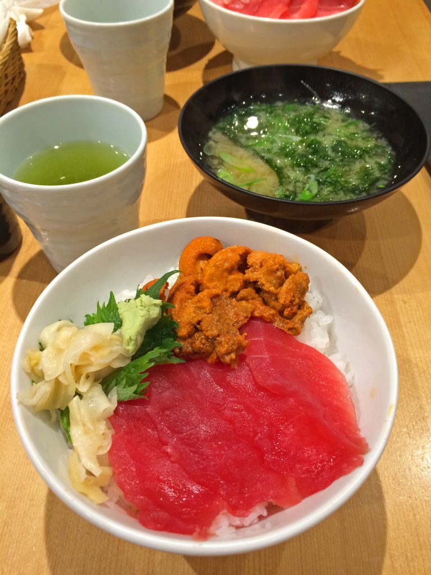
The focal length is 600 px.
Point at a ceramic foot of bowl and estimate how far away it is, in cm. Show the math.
Pixel: (288, 222)
Opposite edges: (247, 217), (327, 224)
Span in the image = sqrt((327 - 247)^2 + (224 - 217)^2) = 80 px
True span ≈ 4.6 cm
Depth = focal length * true span / span in the image = 600 * 4.6 / 80 = 34.5 cm
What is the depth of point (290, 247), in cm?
29.0
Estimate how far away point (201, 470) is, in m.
0.235
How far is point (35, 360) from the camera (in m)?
0.247
